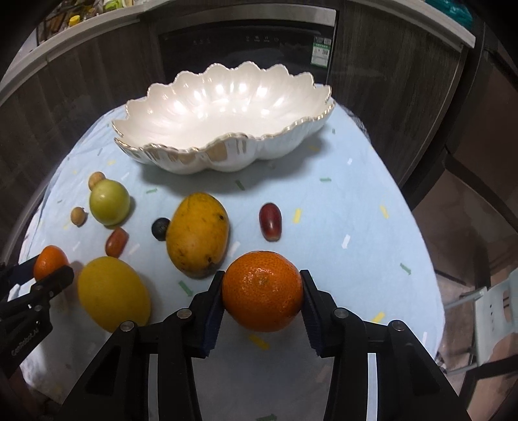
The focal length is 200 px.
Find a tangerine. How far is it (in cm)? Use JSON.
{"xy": [261, 290], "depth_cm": 8.8}
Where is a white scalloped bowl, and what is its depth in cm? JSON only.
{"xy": [222, 119], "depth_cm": 26.4}
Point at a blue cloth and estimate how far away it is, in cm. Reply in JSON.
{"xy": [349, 228], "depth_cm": 16.9}
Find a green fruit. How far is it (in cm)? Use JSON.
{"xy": [108, 196], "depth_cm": 14.8}
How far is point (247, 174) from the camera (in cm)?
20.6
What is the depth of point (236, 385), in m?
0.101
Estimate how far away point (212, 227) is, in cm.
13.7
